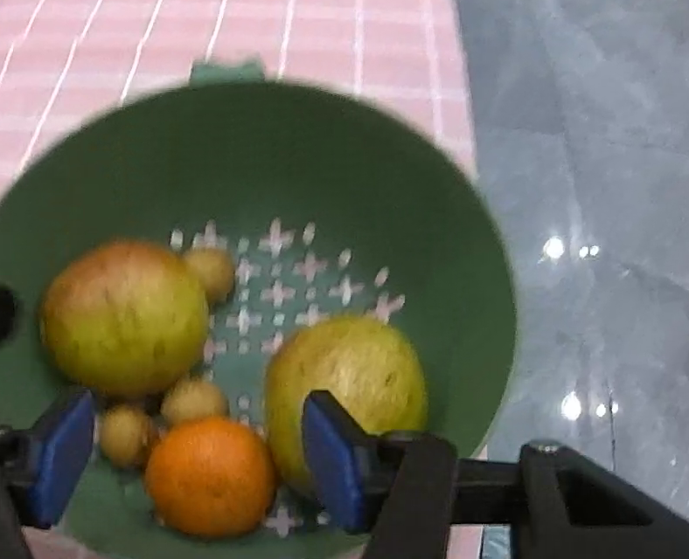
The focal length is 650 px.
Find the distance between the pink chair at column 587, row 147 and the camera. I don't see the pink chair anywhere in the frame.
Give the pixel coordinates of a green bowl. column 428, row 176
